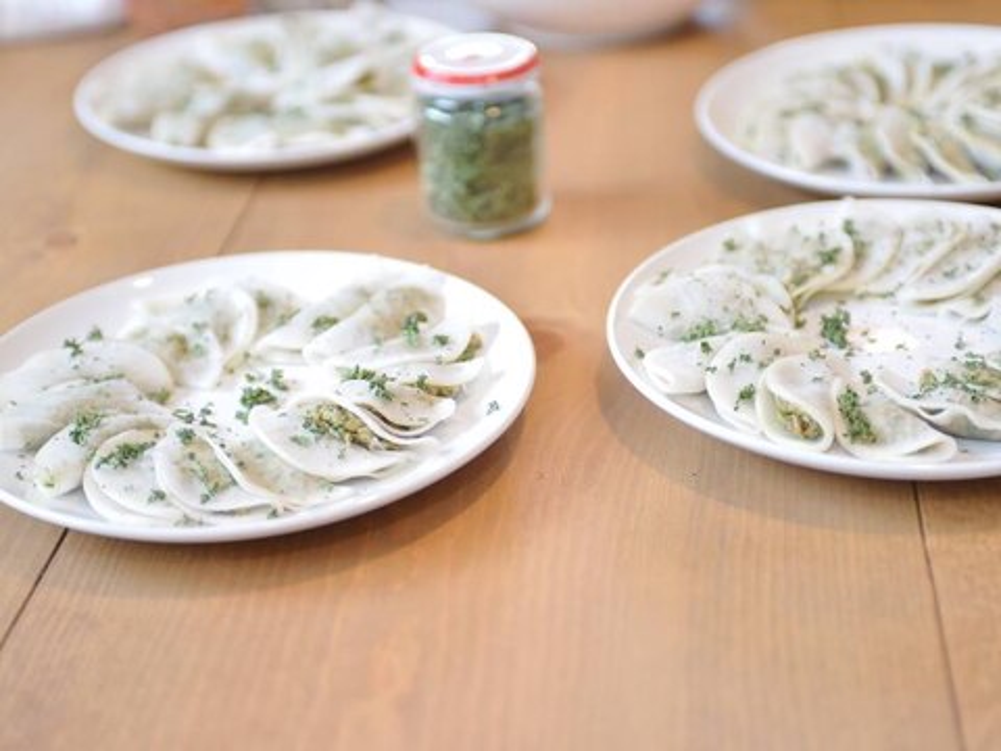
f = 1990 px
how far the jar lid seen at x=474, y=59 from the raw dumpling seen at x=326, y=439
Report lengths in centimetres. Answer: 26.5
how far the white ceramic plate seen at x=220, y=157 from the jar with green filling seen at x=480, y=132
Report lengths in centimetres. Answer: 19.9
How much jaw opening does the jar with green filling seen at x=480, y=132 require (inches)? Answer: 2.7
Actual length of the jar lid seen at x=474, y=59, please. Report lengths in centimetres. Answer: 6.6
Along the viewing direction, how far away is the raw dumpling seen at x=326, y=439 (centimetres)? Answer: 91.0
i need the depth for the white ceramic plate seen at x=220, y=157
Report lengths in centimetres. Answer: 120.7
